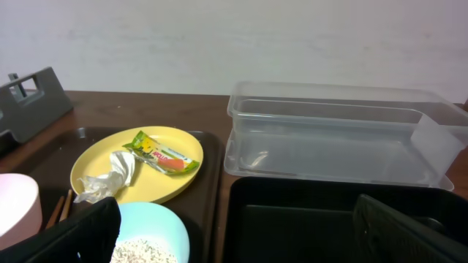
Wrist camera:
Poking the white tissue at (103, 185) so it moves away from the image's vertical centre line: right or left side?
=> right
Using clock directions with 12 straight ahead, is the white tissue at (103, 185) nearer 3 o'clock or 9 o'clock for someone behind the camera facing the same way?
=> 9 o'clock
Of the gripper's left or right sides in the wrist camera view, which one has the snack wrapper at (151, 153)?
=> left
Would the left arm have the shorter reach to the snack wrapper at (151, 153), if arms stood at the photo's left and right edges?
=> yes
